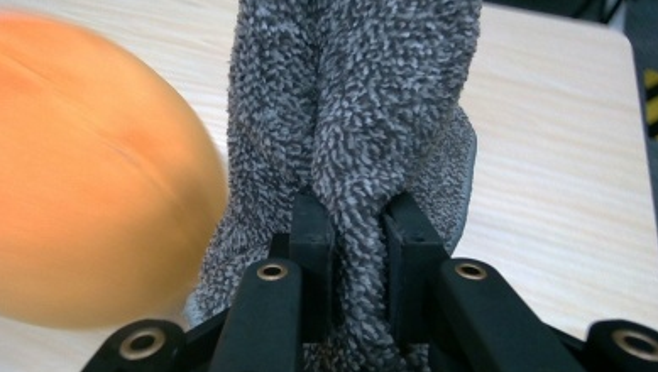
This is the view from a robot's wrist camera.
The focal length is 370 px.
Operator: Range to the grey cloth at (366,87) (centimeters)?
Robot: About 8.2 cm
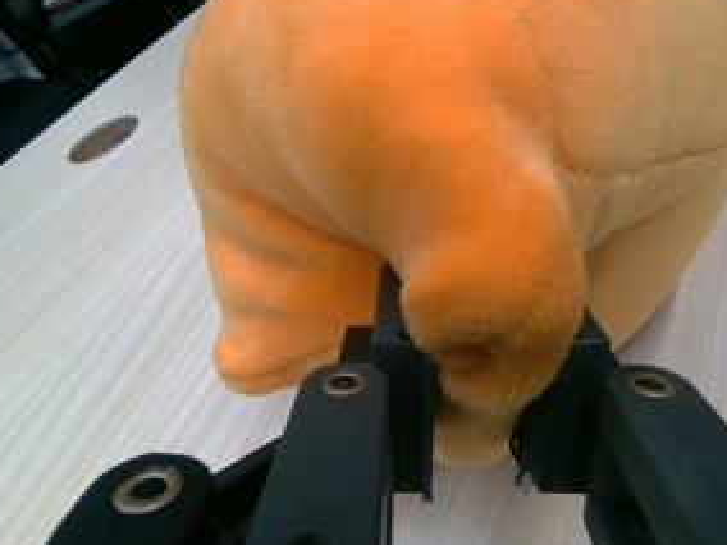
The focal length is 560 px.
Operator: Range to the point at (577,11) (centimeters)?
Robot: About 8.0 cm
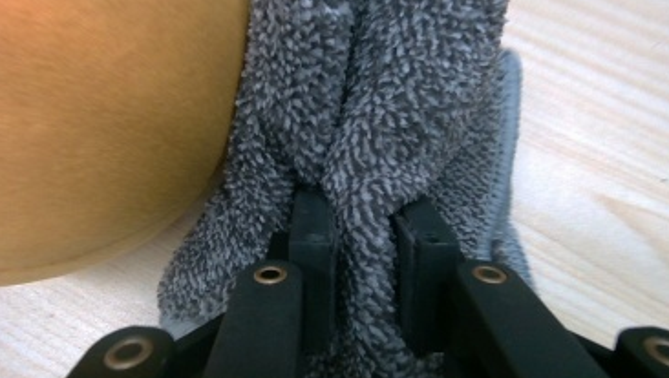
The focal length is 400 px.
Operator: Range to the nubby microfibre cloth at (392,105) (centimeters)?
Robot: About 8.3 cm
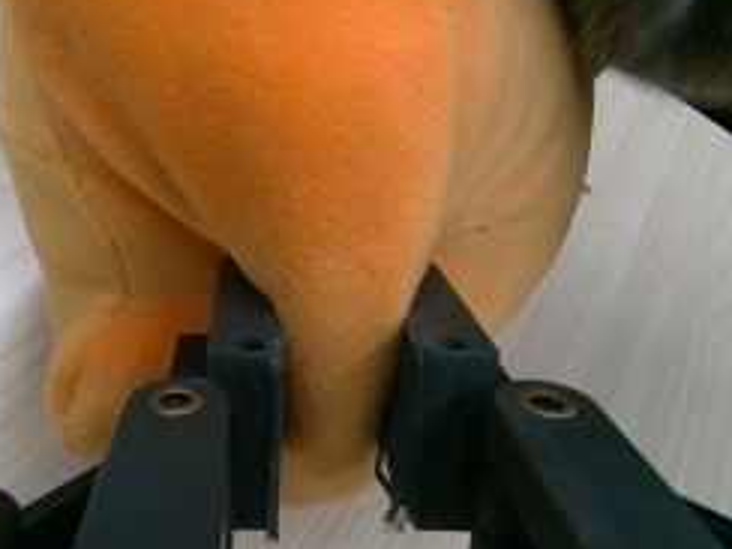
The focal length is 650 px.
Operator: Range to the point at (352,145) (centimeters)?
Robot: About 7.5 cm
